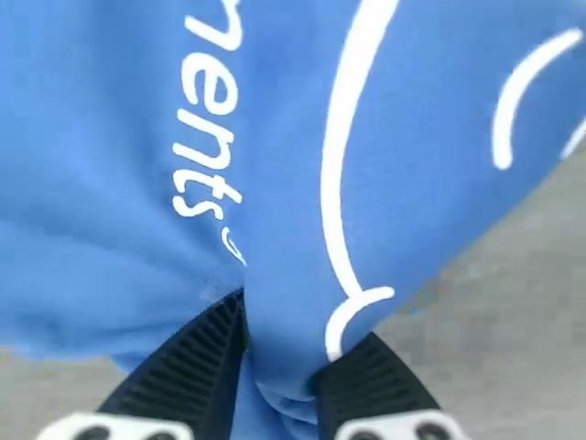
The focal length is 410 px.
Operator: How far is pixel (x=16, y=406) located from pixel (x=375, y=351), in inches? Leave out the unit.
Robot: 6.8
Operator: How far would I have to move to get from pixel (x=97, y=313) to pixel (x=392, y=331) in a straight line, in inches? Leave out the unit.
Robot: 4.2
Operator: Please determine how far apart pixel (x=504, y=302) and pixel (x=231, y=319) are. Answer in inches. Leave out the unit.
Robot: 3.8
Operator: Estimate depth: pixel (x=97, y=313). Answer in inches. Leave out the unit.
Robot: 5.8
Operator: What's the depth of pixel (x=231, y=319) in this frame, in inches? Leave out the unit.
Robot: 4.3
Operator: What's farther from the viewpoint: pixel (x=16, y=406) or pixel (x=437, y=286)?
Robot: pixel (x=16, y=406)
